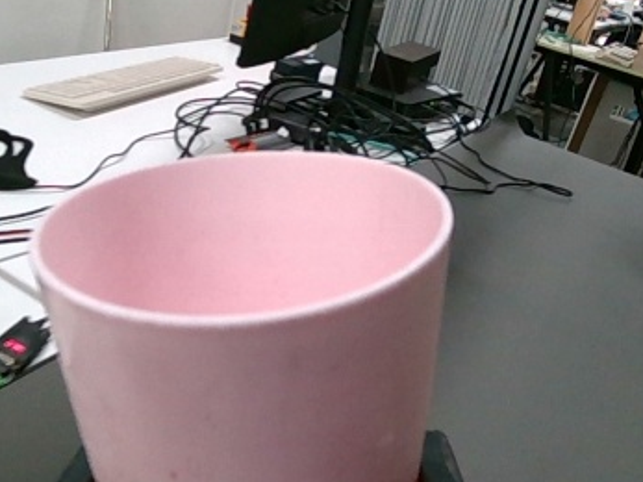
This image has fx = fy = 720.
Prompt: How far from the camera would you say the cup at pixel (252,366) is?
Options: 0.092 metres | 0.055 metres | 0.034 metres | 0.020 metres
Response: 0.092 metres

Prompt: Is point (239,462) less than 0.2 metres from the camera?
Options: No | Yes
Response: Yes

Prompt: Is point (163,115) or is point (503,249) the farther one from the camera?
Options: point (503,249) | point (163,115)
Response: point (163,115)

Prompt: From where this photo was taken, how far away is point (58,138)?
Options: 1.038 metres | 0.326 metres | 1.852 metres | 0.581 metres
Response: 1.038 metres

Prompt: Any idea how far point (503,249) is from the cup at pixel (252,366)?
Options: 1.992 metres | 0.959 metres | 4.141 metres | 0.461 metres
Response: 0.959 metres

Prompt: Guess how far point (575,310) is from the lens.
Options: 0.902 metres | 0.630 metres
Response: 0.902 metres

Prompt: Calculate the distance from point (58,138) to point (163,115).
Options: 0.220 metres | 0.480 metres
Response: 0.220 metres

Prompt: Let me know whether point (41,143) is farther from the camera than 1.3 metres.
Options: No | Yes
Response: No

